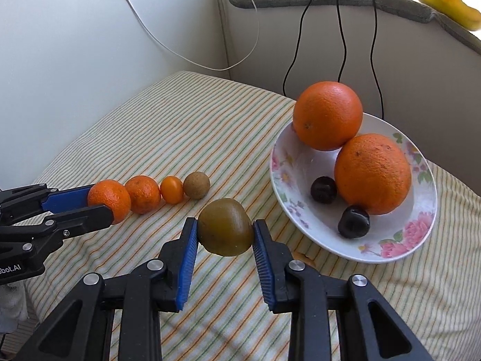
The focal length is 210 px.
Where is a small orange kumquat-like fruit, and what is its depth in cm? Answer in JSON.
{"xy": [171, 189], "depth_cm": 19.7}
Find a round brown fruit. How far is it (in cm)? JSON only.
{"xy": [196, 185], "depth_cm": 19.3}
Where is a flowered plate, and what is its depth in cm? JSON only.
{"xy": [392, 246], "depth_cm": 11.7}
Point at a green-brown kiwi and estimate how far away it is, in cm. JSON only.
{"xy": [226, 226], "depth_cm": 10.7}
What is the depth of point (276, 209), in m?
0.186
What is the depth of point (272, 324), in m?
0.122
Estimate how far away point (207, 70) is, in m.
0.499
